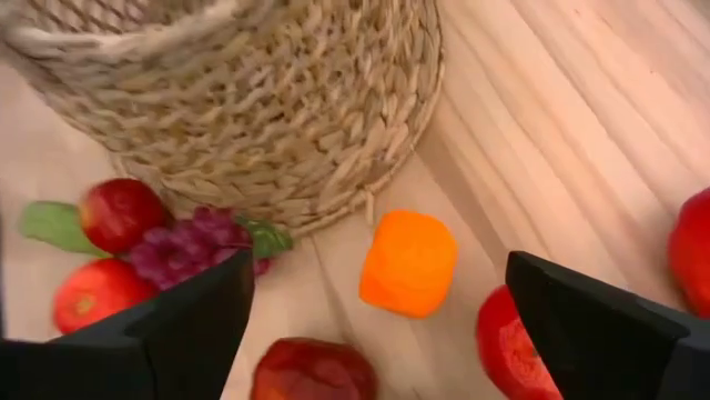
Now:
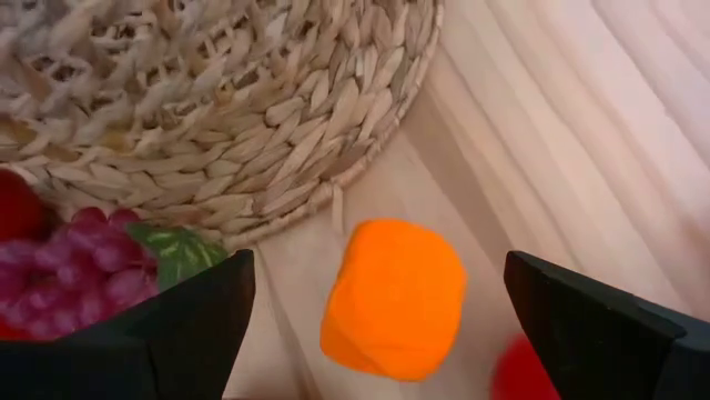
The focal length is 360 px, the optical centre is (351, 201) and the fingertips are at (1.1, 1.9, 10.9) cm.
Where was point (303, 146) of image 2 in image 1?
[345, 164]
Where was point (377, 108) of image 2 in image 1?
[398, 137]
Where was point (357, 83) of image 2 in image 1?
[383, 120]
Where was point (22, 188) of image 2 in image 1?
[152, 194]
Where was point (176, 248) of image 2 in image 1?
[263, 232]
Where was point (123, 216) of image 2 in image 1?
[225, 212]
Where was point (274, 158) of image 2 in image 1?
[324, 173]
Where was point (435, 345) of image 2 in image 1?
[435, 290]
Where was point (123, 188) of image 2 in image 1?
[216, 195]
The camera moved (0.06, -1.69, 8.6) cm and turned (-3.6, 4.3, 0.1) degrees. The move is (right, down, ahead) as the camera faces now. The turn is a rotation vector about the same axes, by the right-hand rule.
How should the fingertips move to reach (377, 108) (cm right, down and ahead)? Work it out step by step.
In image 1: (398, 137)
Lens distortion: small
With the camera's turn undone = (398, 137) rotated by (3.6, -4.3, -0.1) degrees = (371, 114)
Parallax in x = 371 - 377 = -6 px, too small to triangulate
Depth ≈ 22.0 cm
Right of the camera = (x - centre x) × depth / focal length = (377 - 351) × 22.0 / 360 = 1.6 cm
Down from the camera = (y - centre y) × depth / focal length = (108 - 201) × 22.0 / 360 = -5.7 cm
From the fingertips = (right, down, depth) - fingertips = (1.6, -5.7, 22.0) - (1.1, 1.9, 10.9) = (0.5, -7.6, 11.1) cm
Between the fingers? no
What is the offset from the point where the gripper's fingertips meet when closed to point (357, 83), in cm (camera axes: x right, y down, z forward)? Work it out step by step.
In image 1: (383, 120)
Lens distortion: small
With the camera's turn undone = (383, 120) rotated by (3.6, -4.3, -0.1) degrees = (356, 96)
Parallax in y = 96 - 83 = 13 px
Pixels from centre = 96 - 201 = -105 px
Depth = (focal length × move down - pixels from centre × move ahead) / parallax = (360 × (-1.69) - (-105) × 8.6) / 13 = (-608.4 - (-903)) / 13 = 294.6 / 13 = 22.7 cm
Right of the camera = (x - centre x) × depth / focal length = (357 - 351) × 22.7 / 360 = 0.4 cm
Down from the camera = (y - centre y) × depth / focal length = (83 - 201) × 22.7 / 360 = -7.4 cm
From the fingertips = (right, down, depth) - fingertips = (0.4, -7.4, 22.7) - (1.1, 1.9, 10.9) = (-0.7, -9.3, 11.8) cm
Between the fingers? no
